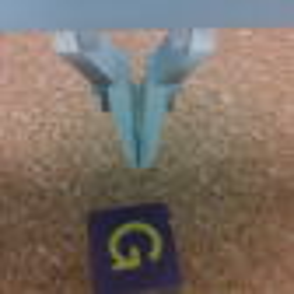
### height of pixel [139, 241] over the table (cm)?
around 3 cm

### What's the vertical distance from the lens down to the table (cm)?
around 18 cm

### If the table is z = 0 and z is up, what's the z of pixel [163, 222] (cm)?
around 3 cm

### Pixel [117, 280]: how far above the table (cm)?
around 3 cm

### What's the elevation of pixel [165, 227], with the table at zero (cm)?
around 3 cm

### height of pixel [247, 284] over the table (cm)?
around 0 cm

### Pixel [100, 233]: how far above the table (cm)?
around 4 cm

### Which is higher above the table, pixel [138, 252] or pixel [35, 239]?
pixel [138, 252]

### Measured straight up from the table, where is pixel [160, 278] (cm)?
around 3 cm

